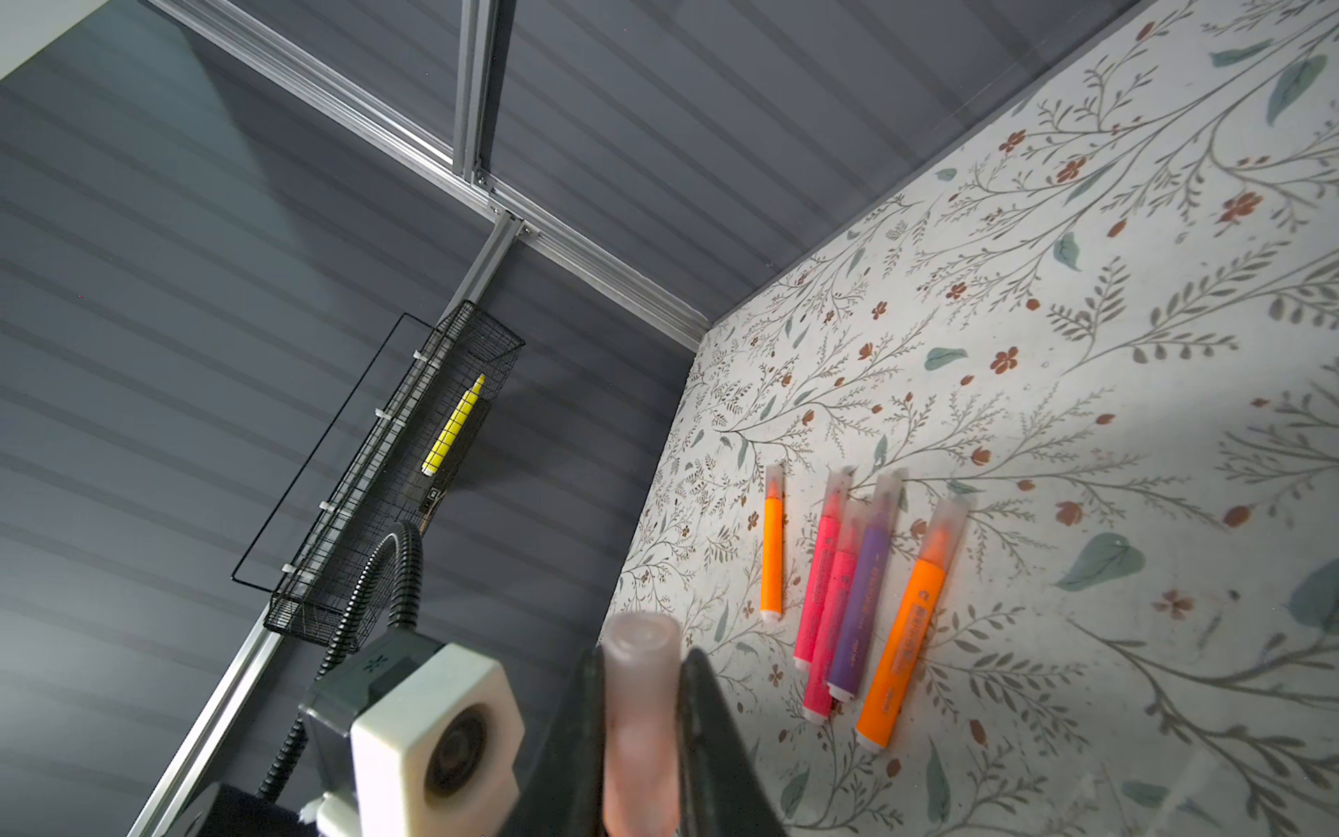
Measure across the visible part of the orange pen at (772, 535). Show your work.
True size ≈ 13.0 cm
Endpoints: (771, 621), (774, 464)
Size in pixels = √((774 − 771)² + (621 − 464)²) = 157 px
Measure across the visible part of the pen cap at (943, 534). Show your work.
True size ≈ 4.1 cm
Endpoints: (933, 564), (957, 495)
Size in pixels = √((957 − 933)² + (564 − 495)²) = 73 px
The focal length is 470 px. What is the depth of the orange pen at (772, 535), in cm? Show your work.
Distance = focal length × true size / size in pixels = 470 × 13.0 / 157 = 38.9 cm
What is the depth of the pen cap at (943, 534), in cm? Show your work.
Distance = focal length × true size / size in pixels = 470 × 4.1 / 73 = 26.4 cm
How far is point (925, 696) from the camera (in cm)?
24.3
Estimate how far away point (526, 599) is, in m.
0.67
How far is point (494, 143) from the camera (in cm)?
69.5
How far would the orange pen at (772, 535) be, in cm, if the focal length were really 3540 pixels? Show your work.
Distance = focal length × true size / size in pixels = 3540 × 13.0 / 157 = 293.1 cm
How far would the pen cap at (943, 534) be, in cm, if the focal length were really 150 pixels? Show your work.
Distance = focal length × true size / size in pixels = 150 × 4.1 / 73 = 8.4 cm
